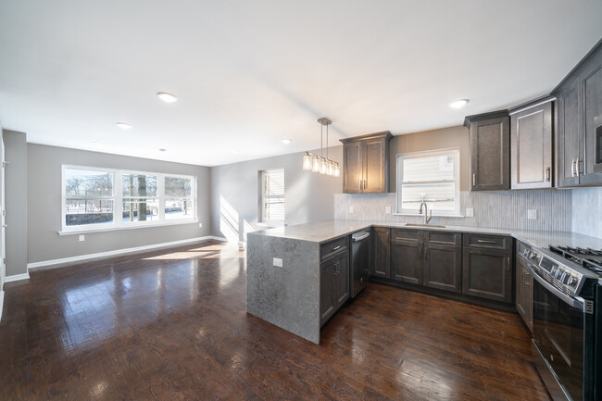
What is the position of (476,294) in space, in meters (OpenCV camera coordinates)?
(2.16, 1.16, 2.70)

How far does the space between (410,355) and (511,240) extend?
182 cm

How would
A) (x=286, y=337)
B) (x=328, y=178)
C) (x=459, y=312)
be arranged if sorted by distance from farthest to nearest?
(x=328, y=178), (x=459, y=312), (x=286, y=337)

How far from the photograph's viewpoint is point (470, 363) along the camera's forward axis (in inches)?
70.1

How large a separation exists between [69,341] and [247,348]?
67.4 inches

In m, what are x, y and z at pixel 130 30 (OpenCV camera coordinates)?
(-1.12, -1.12, 1.44)

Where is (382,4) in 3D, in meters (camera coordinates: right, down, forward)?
(0.46, -1.12, 1.25)

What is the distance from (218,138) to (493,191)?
436 cm

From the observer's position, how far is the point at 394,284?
3318mm

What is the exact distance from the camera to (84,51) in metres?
1.65

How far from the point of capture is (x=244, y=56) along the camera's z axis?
1.72 m

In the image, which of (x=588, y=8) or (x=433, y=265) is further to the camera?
(x=433, y=265)

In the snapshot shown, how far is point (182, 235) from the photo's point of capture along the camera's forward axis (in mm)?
6570

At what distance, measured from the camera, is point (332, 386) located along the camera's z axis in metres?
1.56

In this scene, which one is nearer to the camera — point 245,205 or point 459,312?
point 459,312

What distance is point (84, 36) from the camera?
4.92 feet

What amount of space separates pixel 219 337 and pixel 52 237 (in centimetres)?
485

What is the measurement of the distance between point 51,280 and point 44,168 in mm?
2306

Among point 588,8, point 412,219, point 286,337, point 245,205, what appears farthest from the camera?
point 245,205

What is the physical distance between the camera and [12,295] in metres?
3.03

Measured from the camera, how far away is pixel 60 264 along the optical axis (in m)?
4.44

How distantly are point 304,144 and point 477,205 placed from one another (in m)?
3.07

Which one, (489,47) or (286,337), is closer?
(489,47)
